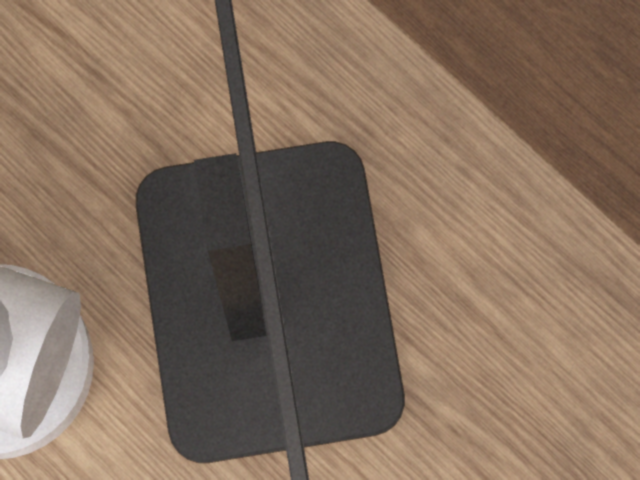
How much distance separates the camera from the monitor seen at (313, 286) (feet)?
about 4.3 feet
distance from camera to the point at (238, 322) (feet)?
about 4.1 feet
i need the depth for the point at (260, 123)
(Unit: feet)
about 4.4 feet
How far off is the point at (563, 358) from whoever took this picture (feet)?
about 4.3 feet
Could you estimate how far the point at (346, 361) is from the camera (feet)?
about 4.2 feet
At what distance from the camera does the point at (347, 299) appear (feet)?
about 4.3 feet
